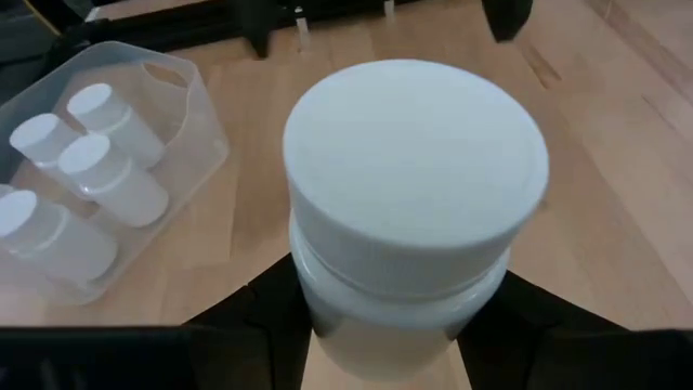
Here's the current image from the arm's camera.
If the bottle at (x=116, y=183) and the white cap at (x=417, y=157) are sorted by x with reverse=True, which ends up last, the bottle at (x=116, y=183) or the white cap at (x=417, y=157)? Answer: the bottle
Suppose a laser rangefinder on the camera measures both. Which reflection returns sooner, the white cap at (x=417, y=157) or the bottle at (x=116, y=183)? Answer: the white cap
